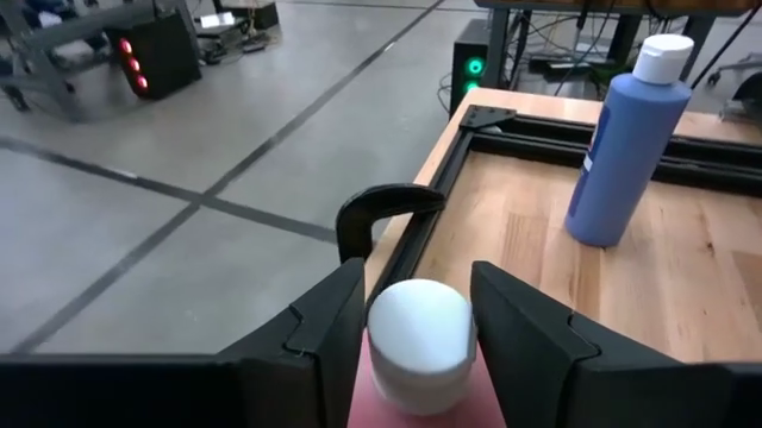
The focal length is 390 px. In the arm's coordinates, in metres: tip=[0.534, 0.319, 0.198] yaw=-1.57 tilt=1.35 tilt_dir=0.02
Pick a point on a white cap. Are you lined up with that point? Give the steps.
White cap: pixel (664, 51)
Going straight down, the gripper lands at: (419, 284)
Offset right in the picture ≈ 0.173 m
Offset up in the picture ≈ 0.183 m
Picture right, in the arm's axes = (cos(yaw), sin(yaw)) = (cos(-1.57), sin(-1.57)) = (0.001, -1.000)
Picture up, in the arm's axes = (-sin(yaw), cos(yaw)) = (1.000, 0.001)
Move = offset right * picture right + offset up * picture up = 0.173 * (0.001, -1.000) + 0.183 * (1.000, 0.001) = (0.183, -0.173) m
Goal = tip + move = (0.534, 0.319) + (0.183, -0.173) = (0.717, 0.146) m
Distance to move = sqrt(0.183^2 + (-0.173)^2) = 0.252 m
Lined up (within 0.02 m)? 0.252 >= 0.02, so no
